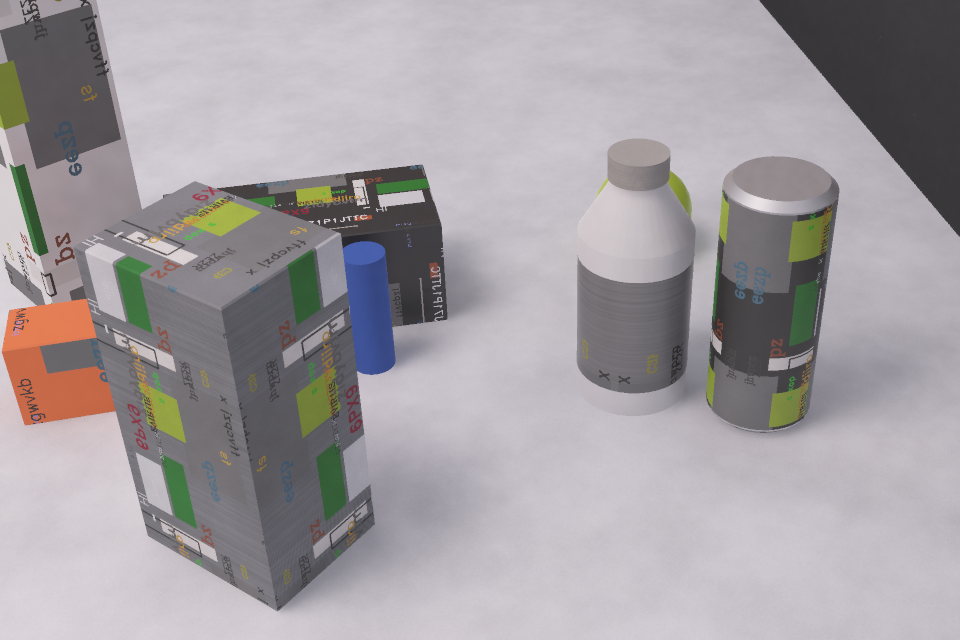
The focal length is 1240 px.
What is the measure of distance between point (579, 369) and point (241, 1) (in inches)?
27.33

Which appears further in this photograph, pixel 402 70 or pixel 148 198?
pixel 402 70

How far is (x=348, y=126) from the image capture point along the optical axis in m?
0.95

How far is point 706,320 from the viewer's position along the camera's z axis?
2.359 feet

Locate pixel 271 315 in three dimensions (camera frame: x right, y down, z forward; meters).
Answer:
(-0.080, -0.002, 0.479)

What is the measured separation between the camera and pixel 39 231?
70.8cm

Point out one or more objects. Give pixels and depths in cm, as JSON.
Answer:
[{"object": "bottle", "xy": [634, 285], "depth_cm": 60.4}, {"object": "cylinder", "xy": [369, 307], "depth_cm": 66.3}]

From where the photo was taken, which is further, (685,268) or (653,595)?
(685,268)

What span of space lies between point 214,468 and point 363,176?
274mm

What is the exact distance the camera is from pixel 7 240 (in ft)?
2.46

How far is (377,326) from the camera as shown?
2.202 feet

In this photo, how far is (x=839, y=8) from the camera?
112.9 centimetres

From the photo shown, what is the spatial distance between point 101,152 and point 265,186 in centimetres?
9.5

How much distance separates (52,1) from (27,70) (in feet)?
0.13

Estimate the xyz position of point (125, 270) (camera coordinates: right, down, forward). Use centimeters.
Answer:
(-13.8, -1.9, 48.3)

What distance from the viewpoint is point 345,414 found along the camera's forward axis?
0.54m

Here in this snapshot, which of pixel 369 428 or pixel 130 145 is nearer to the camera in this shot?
pixel 369 428

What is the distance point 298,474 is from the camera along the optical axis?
526 mm
